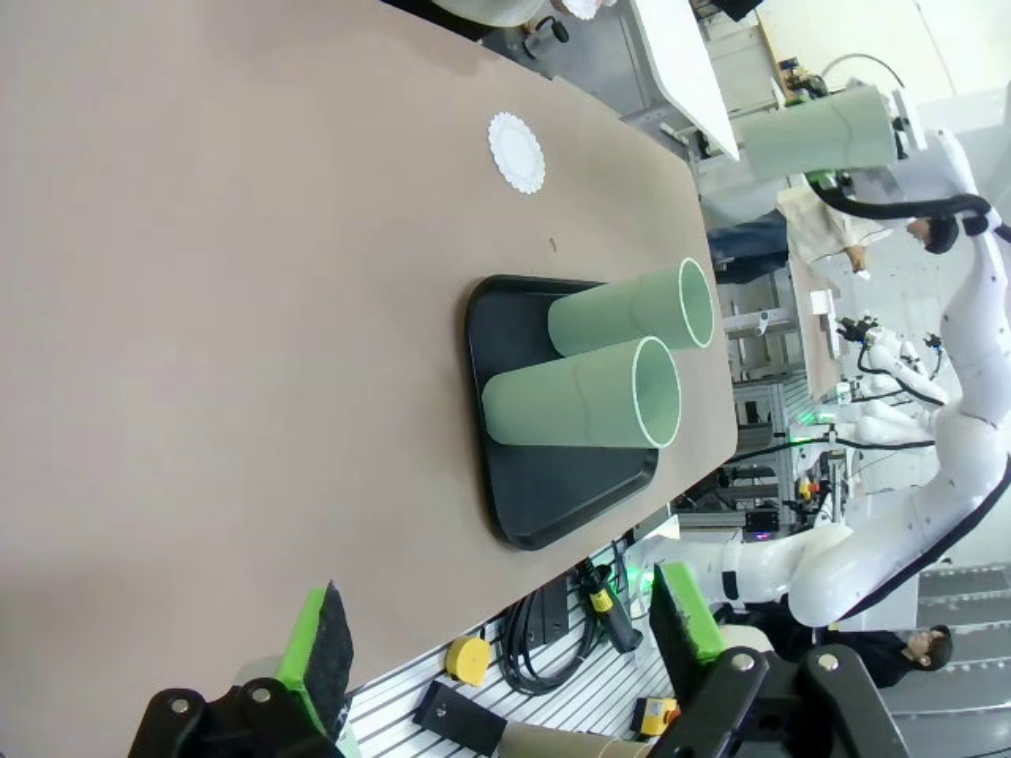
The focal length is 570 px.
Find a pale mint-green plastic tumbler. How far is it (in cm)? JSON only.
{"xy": [612, 395], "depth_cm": 40.9}
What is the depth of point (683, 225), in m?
0.973
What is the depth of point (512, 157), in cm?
59.5
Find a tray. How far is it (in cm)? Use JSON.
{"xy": [542, 490], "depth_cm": 56.6}
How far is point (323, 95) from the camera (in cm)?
40.9
